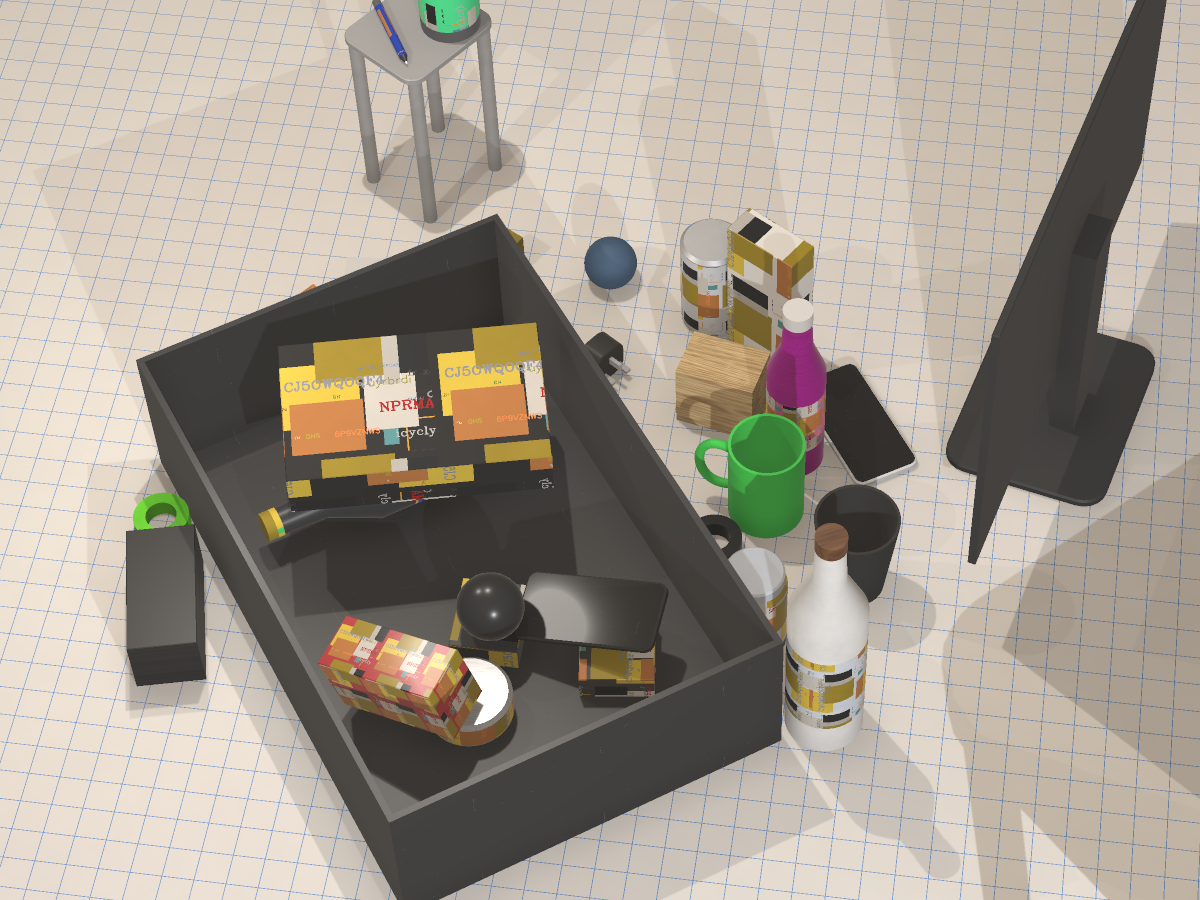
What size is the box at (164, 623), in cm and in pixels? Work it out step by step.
Physical size ≈ 15.6 cm
Endpoints: (163, 527), (166, 682)
Size in pixels = √((166 − 163)² + (682 − 527)²) = 155 px
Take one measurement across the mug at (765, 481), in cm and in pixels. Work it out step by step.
Physical size ≈ 12.2 cm
Endpoints: (736, 425), (791, 530)
Size in pixels = √((791 − 736)² + (530 − 425)²) = 119 px
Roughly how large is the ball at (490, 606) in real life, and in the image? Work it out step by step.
Physical size ≈ 6.6 cm
Endpoints: (490, 572), (490, 640)
Size in pixels = 640 − 572 = 68 px
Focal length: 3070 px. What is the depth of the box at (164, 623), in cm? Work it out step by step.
Distance = focal length × physical size / size in pixels = 3070 × 15.6 / 155 = 309.0 cm
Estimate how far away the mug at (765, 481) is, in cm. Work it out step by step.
Distance = focal length × physical size / size in pixels = 3070 × 12.2 / 119 = 314.7 cm
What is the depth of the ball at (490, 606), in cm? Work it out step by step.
Distance = focal length × physical size / size in pixels = 3070 × 6.6 / 68 = 298.0 cm
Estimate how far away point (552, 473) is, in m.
3.011
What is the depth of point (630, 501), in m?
3.092
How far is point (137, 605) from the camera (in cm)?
299.7
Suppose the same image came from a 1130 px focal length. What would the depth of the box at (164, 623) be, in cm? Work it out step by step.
Distance = focal length × physical size / size in pixels = 1130 × 15.6 / 155 = 113.7 cm
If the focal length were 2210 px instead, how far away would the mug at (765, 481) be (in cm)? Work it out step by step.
Distance = focal length × physical size / size in pixels = 2210 × 12.2 / 119 = 226.6 cm
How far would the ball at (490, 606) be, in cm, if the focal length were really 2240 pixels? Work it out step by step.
Distance = focal length × physical size / size in pixels = 2240 × 6.6 / 68 = 217.4 cm
